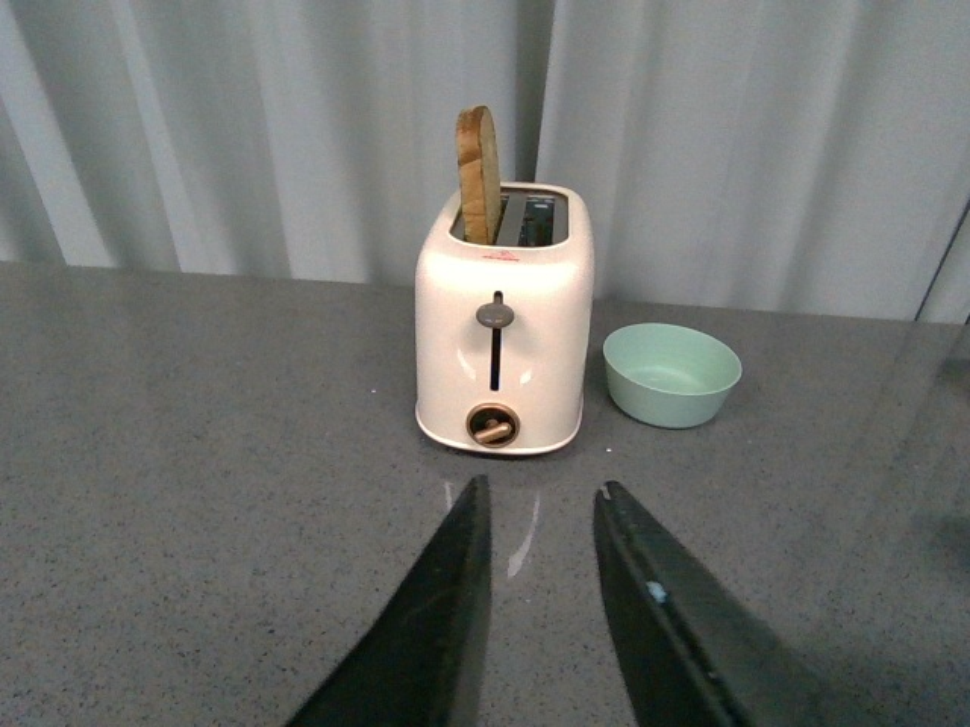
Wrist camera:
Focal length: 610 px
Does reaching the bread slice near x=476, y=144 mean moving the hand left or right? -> left
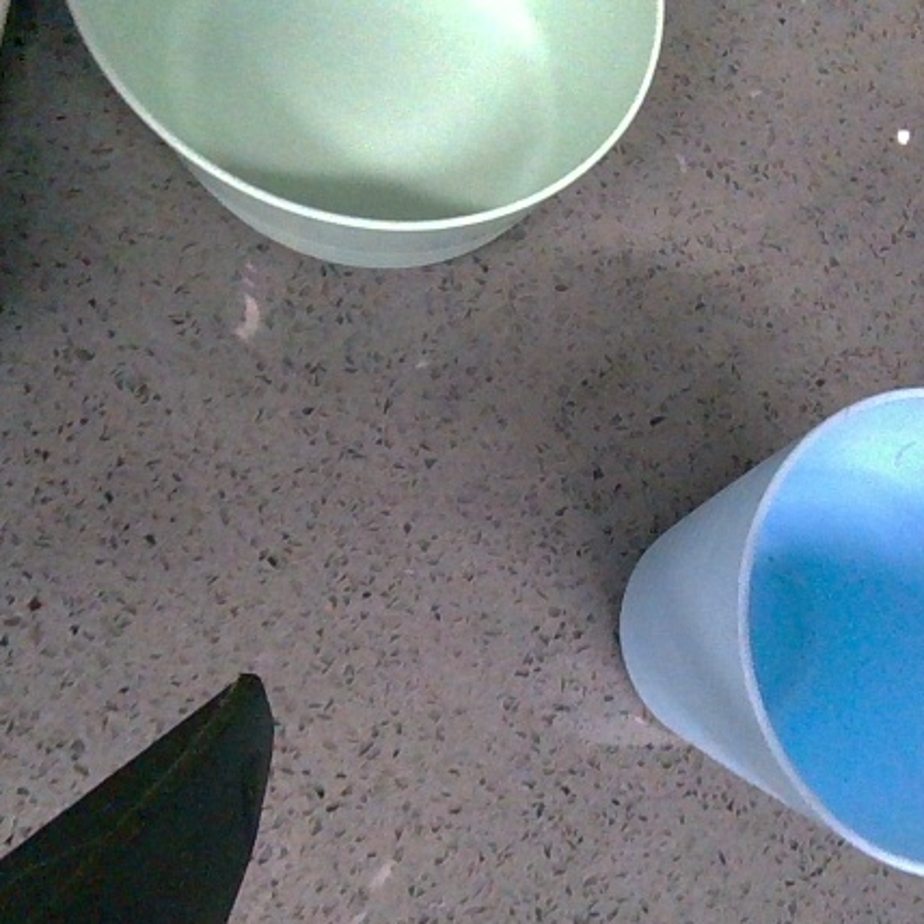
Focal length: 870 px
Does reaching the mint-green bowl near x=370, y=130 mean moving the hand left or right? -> left
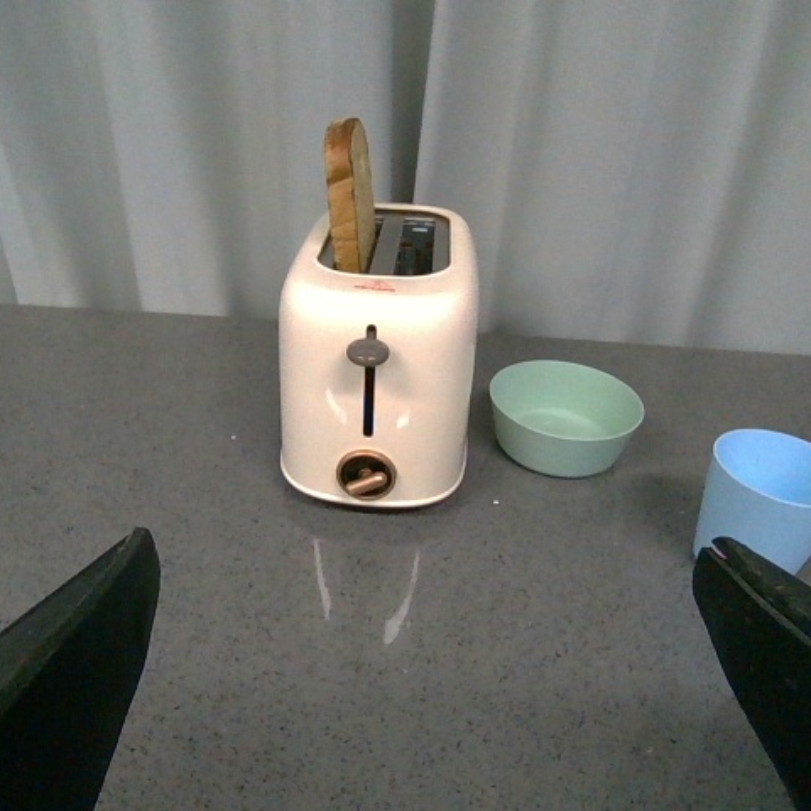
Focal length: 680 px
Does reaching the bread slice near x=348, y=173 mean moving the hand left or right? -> left
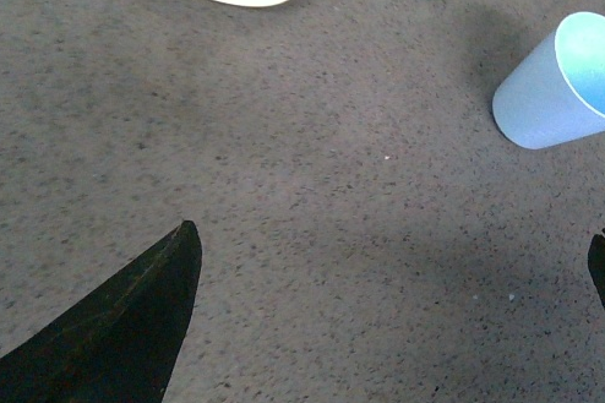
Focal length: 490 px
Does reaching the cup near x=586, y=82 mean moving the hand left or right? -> right
